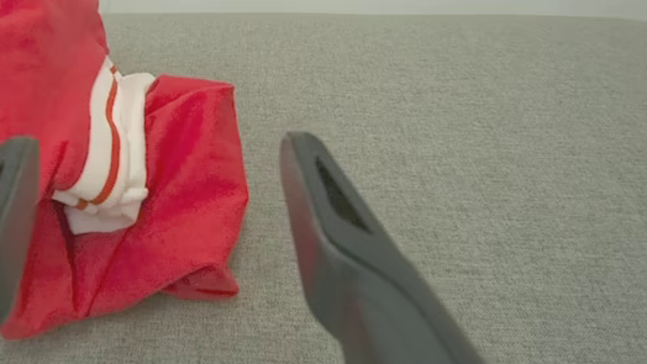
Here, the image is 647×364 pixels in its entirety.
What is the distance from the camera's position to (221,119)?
24.3 centimetres

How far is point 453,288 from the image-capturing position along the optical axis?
0.257m

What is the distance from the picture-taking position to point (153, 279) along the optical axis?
21.4 cm

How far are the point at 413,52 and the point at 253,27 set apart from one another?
115mm

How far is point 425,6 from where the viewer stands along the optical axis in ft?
2.249

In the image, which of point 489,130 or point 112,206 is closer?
point 112,206

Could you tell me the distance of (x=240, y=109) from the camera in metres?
0.337

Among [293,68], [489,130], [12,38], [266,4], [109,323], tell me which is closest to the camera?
[12,38]

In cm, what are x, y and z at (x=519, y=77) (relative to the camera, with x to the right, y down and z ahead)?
(11.7, -6.6, 40.6)

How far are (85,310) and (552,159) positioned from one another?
23.9cm

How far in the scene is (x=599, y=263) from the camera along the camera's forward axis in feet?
0.913

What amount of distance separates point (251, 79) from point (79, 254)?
184 mm

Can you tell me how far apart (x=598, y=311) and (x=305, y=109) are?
0.542 ft

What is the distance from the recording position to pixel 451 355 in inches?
2.99

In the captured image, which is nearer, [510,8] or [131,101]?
[131,101]

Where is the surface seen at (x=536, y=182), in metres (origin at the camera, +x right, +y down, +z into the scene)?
(0.097, -0.001, 0.316)

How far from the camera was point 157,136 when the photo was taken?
0.230 m

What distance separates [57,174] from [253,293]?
0.094 meters

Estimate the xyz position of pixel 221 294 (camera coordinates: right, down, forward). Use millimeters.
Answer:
(-39, 43, 234)

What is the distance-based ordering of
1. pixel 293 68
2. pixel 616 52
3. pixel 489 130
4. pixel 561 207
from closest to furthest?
pixel 561 207
pixel 489 130
pixel 293 68
pixel 616 52

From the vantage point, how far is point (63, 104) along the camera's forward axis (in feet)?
0.657

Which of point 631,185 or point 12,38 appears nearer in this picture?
point 12,38

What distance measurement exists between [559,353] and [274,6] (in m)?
0.513
